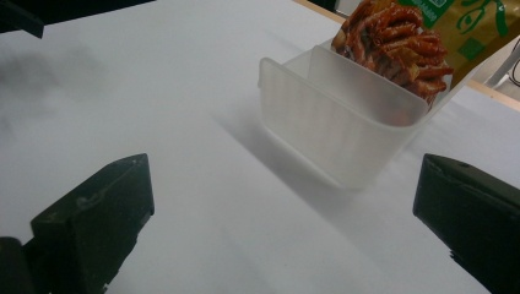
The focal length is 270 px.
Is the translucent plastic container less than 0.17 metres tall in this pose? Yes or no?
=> Yes
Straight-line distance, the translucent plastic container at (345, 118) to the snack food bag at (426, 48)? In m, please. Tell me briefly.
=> Roughly 0.122 metres in a straight line.
